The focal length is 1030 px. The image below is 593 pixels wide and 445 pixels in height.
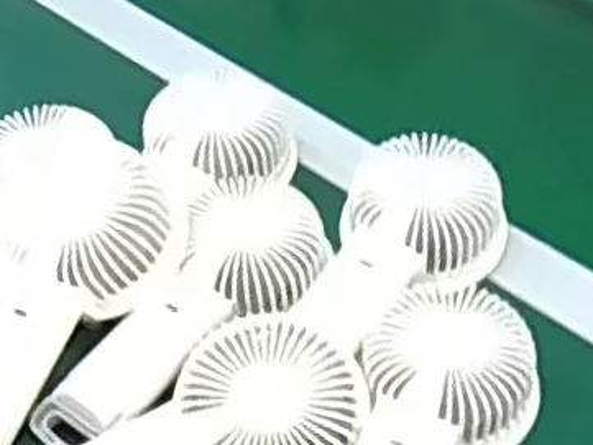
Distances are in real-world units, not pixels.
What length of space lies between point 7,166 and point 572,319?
31.6 cm

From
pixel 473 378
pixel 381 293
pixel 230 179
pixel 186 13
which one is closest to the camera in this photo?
pixel 473 378

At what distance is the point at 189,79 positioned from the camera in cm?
60.5

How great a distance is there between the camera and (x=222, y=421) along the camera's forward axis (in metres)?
0.44

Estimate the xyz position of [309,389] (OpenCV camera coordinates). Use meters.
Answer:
(0.006, 0.073, 0.446)

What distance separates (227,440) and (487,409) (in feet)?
0.40

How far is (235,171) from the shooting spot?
57.4cm

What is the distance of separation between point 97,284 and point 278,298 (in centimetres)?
9.0

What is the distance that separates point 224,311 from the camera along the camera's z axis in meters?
0.51

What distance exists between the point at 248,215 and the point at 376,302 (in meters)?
0.09

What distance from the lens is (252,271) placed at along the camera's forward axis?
20.38 inches

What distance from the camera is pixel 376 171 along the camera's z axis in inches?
21.42

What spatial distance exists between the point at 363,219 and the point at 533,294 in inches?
3.98

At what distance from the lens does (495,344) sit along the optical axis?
1.565 ft

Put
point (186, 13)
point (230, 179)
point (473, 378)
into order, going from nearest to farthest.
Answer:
point (473, 378)
point (230, 179)
point (186, 13)

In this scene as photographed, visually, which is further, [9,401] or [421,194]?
[421,194]

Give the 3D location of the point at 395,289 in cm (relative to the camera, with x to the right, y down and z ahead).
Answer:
(5.0, 3.4, 51.6)

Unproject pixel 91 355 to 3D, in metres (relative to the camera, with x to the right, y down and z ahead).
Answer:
(-0.100, 0.065, 0.498)

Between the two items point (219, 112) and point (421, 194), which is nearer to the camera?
point (421, 194)

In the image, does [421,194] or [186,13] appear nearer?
[421,194]

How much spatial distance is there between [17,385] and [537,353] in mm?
248

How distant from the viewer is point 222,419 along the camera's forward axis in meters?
0.44

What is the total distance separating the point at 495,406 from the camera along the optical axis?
1.535 feet
